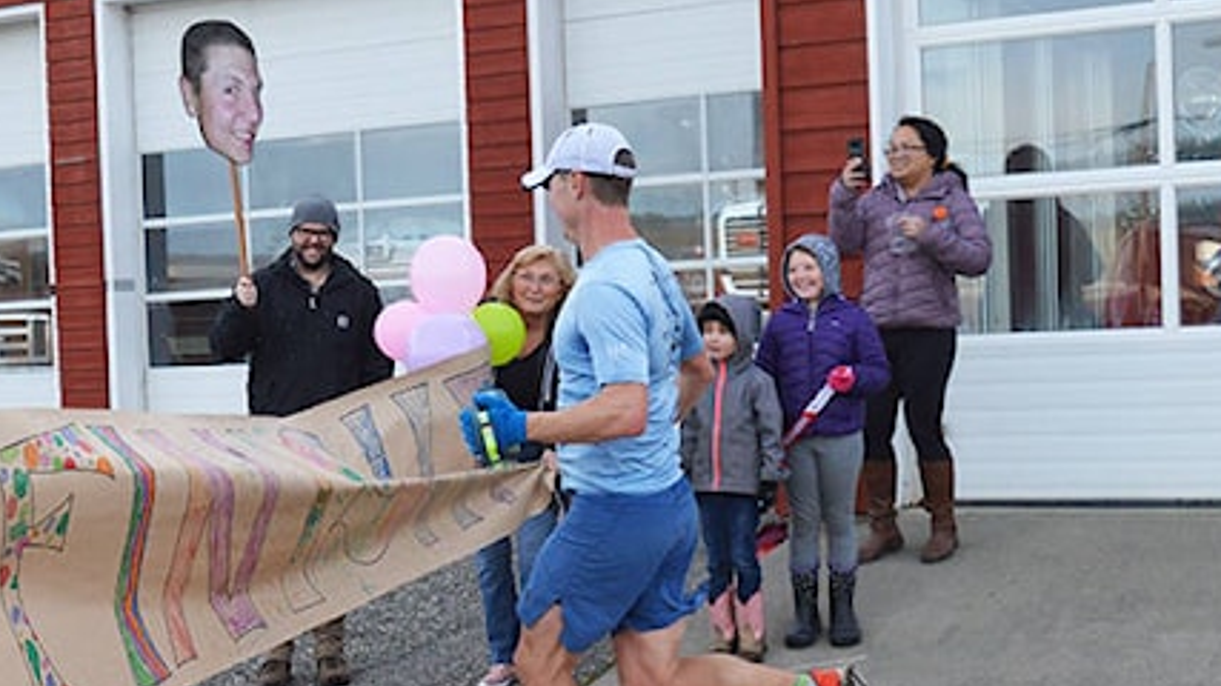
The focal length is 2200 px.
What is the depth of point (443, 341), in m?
7.090
